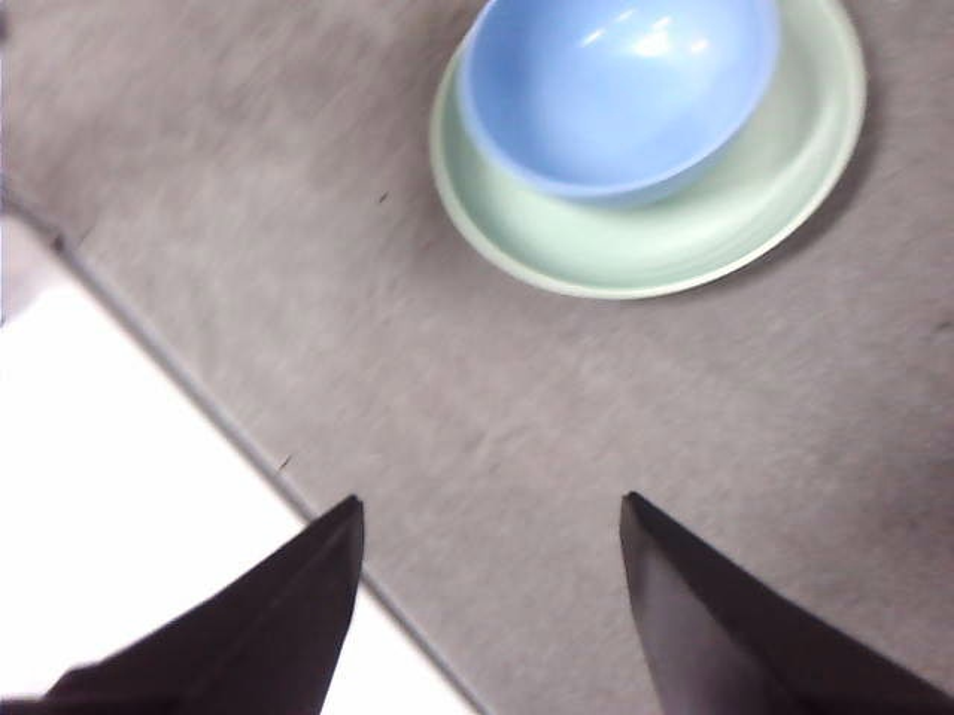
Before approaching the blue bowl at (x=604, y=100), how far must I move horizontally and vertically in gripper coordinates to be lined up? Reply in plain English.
To line the gripper up with the blue bowl at (x=604, y=100) in its own frame, it should move 6 cm right and 7 cm up.

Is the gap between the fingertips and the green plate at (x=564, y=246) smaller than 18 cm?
no

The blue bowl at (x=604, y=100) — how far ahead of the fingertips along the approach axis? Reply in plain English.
The approach-axis offset between the TCP and the blue bowl at (x=604, y=100) is 27 cm.

